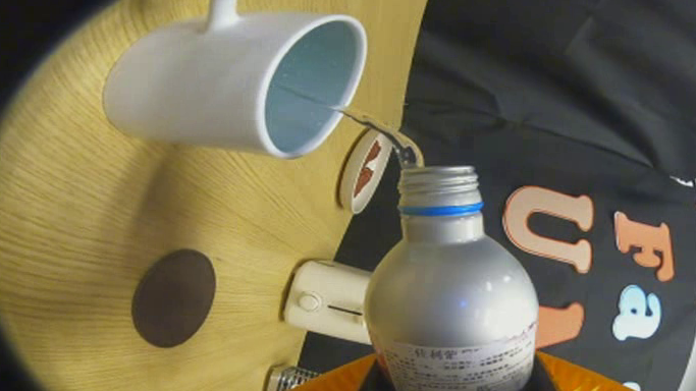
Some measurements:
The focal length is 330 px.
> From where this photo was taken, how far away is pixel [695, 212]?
72.7 cm.
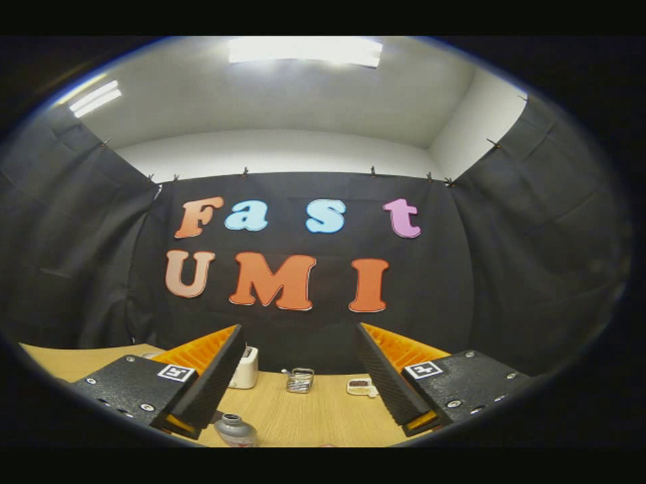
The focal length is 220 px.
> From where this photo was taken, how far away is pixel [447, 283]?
95.1 cm.
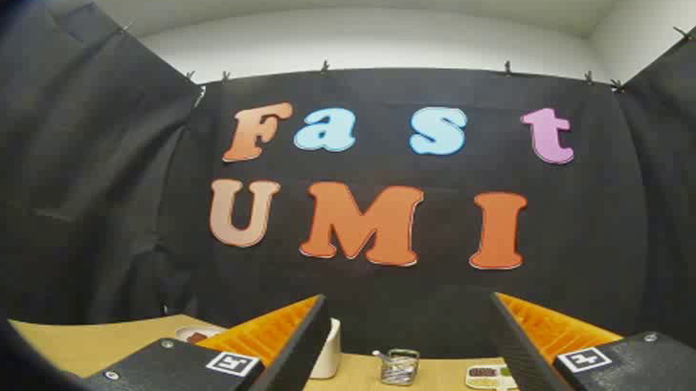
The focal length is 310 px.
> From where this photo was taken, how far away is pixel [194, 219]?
112.7 cm.
